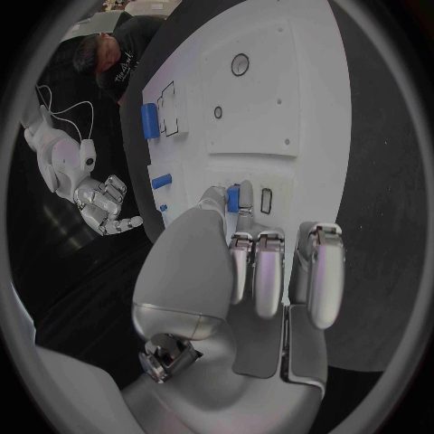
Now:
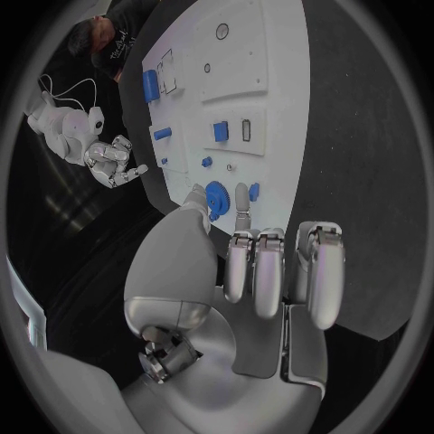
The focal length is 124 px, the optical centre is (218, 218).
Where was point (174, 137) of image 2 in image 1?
[175, 186]
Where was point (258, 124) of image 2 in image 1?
[282, 196]
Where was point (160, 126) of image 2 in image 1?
[159, 169]
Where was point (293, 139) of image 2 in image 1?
[321, 217]
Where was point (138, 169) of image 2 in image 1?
[132, 221]
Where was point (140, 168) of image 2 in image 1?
[134, 220]
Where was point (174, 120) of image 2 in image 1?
[176, 167]
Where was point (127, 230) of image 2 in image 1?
[124, 259]
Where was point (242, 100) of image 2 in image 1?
[263, 161]
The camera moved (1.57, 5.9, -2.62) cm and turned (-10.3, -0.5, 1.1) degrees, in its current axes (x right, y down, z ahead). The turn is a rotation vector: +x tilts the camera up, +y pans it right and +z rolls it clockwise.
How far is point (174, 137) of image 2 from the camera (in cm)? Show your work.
Same point in image 1: (175, 186)
Lens distortion: too large to triangulate
Depth: about 24.9 cm
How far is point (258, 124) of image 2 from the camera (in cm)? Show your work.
Same point in image 1: (282, 196)
Lens distortion: too large to triangulate
Depth: about 14.2 cm
